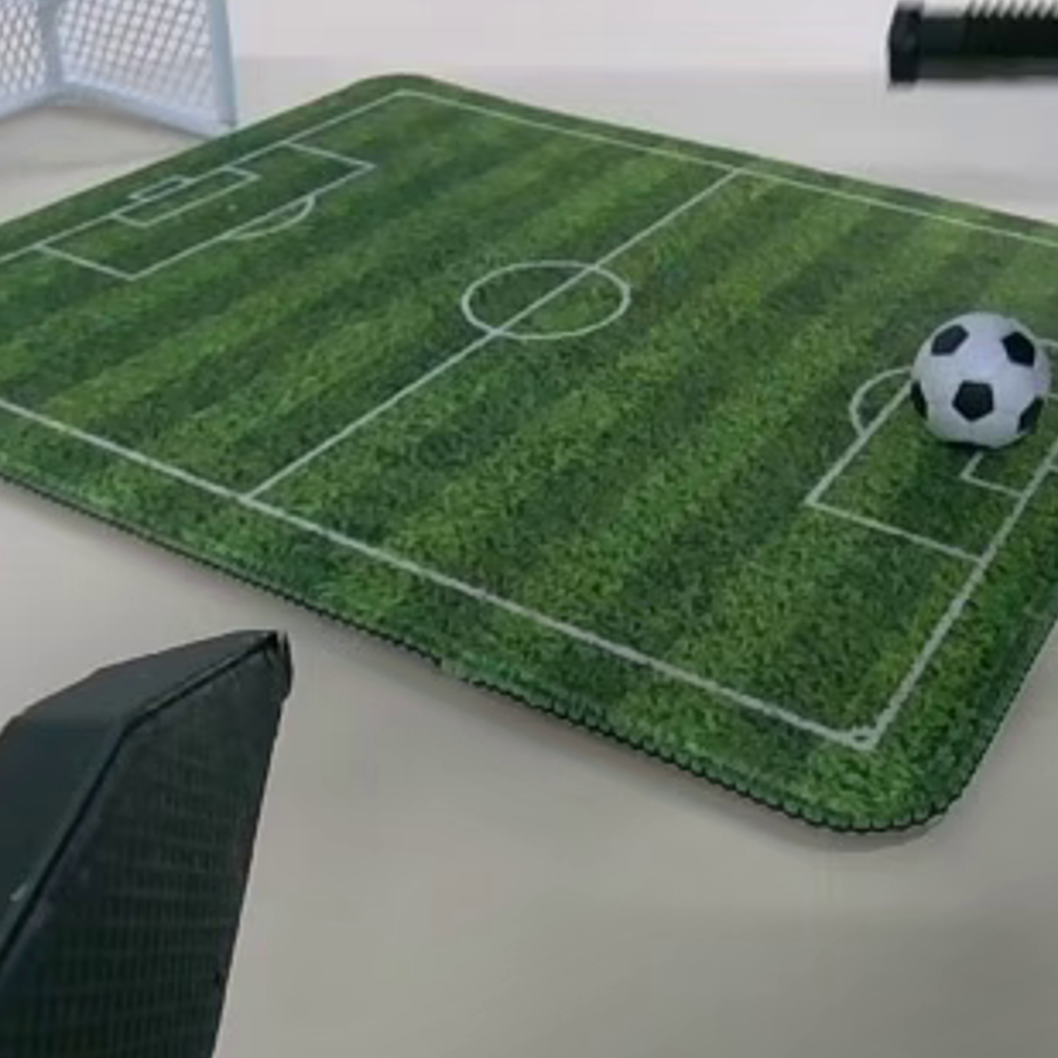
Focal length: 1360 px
Query: Give your best guess for how wide the soccer ball is. Roughly is fine. Reply in plain English.
Result: A grasp on the soccer ball requires a jaw opening of about 2 cm.
